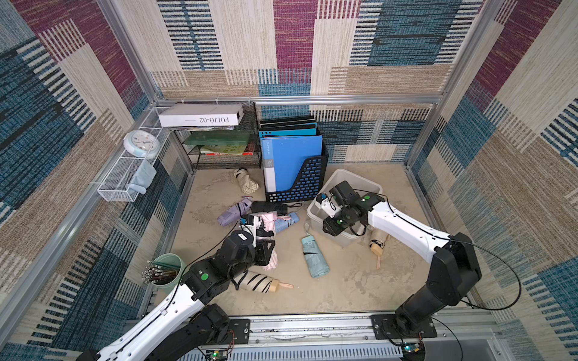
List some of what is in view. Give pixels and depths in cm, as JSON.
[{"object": "cream umbrella at back", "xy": [248, 185], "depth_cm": 107.1}, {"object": "green pen cup", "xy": [157, 271], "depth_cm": 69.9}, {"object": "red and green book", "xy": [237, 149], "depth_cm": 102.5}, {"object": "mint green folded umbrella", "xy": [318, 265], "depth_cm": 86.1}, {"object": "blue clip file folder", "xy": [284, 157], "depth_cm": 91.9}, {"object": "green book on shelf", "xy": [238, 138], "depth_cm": 102.4}]
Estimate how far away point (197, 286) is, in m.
0.488
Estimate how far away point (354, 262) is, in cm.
89.9
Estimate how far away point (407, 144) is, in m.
1.188
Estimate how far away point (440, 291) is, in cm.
47.1
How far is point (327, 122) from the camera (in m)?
1.082
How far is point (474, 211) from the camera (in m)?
0.836
